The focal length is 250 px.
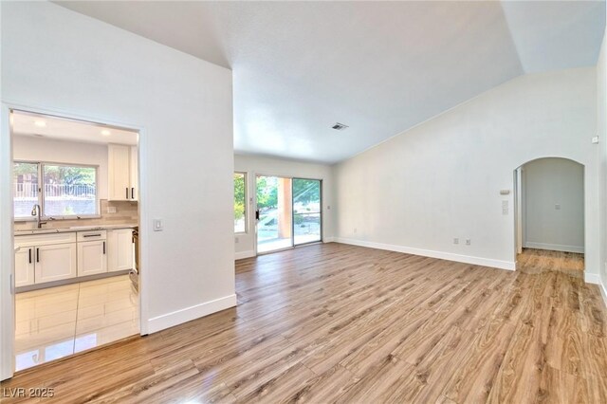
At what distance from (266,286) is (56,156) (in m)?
4.53

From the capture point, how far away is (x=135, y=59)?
244 centimetres

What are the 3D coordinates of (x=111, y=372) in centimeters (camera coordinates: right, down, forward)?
(-153, 135, 195)

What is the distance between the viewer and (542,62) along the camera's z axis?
401 cm

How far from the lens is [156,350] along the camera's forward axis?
223 cm

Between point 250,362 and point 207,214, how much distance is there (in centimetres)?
164

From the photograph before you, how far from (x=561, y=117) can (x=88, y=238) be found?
8361 mm

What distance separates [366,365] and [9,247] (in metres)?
2.97

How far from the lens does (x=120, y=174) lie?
15.8ft

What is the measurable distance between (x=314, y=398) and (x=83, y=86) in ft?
10.4

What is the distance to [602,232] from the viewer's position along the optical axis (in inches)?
136

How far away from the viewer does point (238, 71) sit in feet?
10.4

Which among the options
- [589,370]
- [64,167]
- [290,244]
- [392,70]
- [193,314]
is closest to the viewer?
[589,370]

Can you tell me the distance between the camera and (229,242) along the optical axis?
10.3 ft

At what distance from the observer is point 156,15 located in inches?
88.7

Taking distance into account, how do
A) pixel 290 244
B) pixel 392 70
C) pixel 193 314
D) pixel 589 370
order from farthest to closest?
pixel 290 244
pixel 392 70
pixel 193 314
pixel 589 370

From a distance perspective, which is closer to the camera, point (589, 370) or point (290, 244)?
point (589, 370)

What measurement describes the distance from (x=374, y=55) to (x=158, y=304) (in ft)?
13.0

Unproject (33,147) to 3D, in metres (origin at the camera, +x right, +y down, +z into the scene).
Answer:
(-4.73, -0.96, 4.30)

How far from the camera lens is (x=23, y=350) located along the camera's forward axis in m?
2.25

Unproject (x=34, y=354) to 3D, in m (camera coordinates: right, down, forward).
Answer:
(-2.40, 1.36, 2.19)

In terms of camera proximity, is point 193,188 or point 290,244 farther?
point 290,244

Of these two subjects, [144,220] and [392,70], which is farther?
[392,70]
